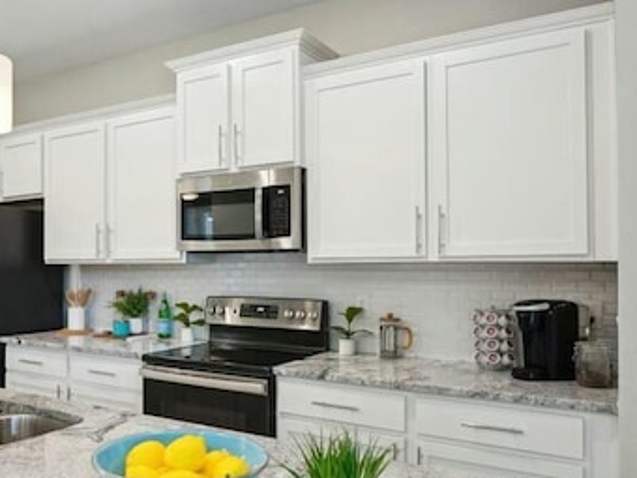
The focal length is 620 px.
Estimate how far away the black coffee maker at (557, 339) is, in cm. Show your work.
Edge pixels: (551, 298), (551, 381)
Physical span ~ 30.2 cm
Apparent span = 381 - 298 = 83 px
Distance from the camera = focal length * physical span / apparent span = 620 * 30.2 / 83 = 225.6 cm
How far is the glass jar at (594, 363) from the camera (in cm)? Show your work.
Edge pixels: (594, 338), (594, 388)
Physical span ~ 17.2 cm
Apparent span = 388 - 338 = 50 px
Distance from the camera = focal length * physical span / apparent span = 620 * 17.2 / 50 = 213.3 cm
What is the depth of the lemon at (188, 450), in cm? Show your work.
Edge pixels: (164, 453), (207, 453)
Physical span ~ 6.8 cm
Apparent span = 207 - 164 = 43 px
Distance from the camera = focal length * physical span / apparent span = 620 * 6.8 / 43 = 98.0 cm
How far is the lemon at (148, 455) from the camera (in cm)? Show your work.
Edge pixels: (126, 454), (165, 454)
Physical span ~ 6.3 cm
Apparent span = 165 - 126 = 39 px
Distance from the camera = focal length * physical span / apparent span = 620 * 6.3 / 39 = 100.2 cm
